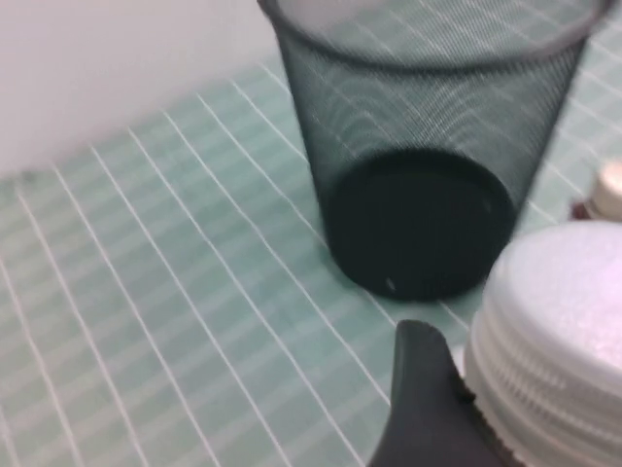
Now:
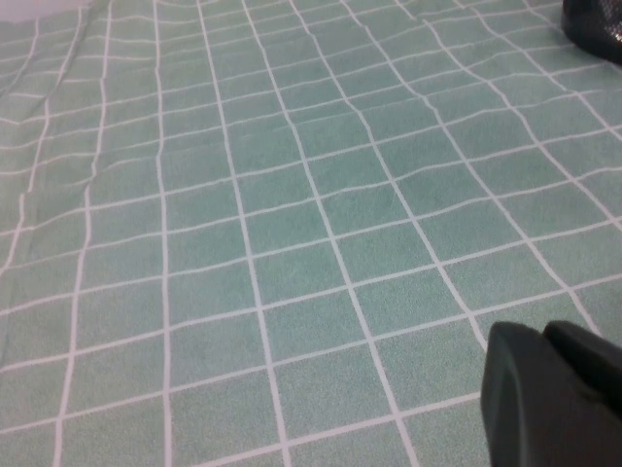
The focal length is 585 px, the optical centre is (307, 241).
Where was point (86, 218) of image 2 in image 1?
out of view
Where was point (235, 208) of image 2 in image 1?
out of view
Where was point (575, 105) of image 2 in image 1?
[346, 356]
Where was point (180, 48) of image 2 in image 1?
out of view
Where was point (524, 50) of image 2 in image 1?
[302, 284]
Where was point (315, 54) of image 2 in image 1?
[125, 306]
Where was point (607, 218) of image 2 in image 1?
out of view
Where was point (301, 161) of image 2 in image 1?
out of view
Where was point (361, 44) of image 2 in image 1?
[164, 284]
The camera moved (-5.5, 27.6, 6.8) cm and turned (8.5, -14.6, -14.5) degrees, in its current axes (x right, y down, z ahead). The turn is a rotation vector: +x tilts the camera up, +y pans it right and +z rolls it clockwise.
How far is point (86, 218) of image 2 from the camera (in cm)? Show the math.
In image 1: out of view, so can't triangulate
Estimated depth ≈ 37.0 cm
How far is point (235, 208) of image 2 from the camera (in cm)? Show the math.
In image 1: out of view, so can't triangulate
Estimated depth ≈ 35.7 cm
